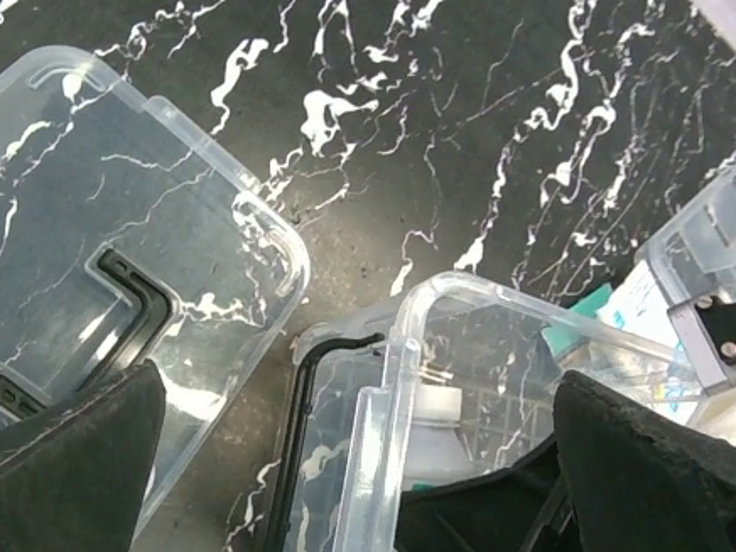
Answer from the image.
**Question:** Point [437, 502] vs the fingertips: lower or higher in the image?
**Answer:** Lower

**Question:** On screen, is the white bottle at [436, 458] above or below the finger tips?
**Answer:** Below

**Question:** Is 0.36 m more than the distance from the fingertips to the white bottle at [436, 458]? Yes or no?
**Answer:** Yes

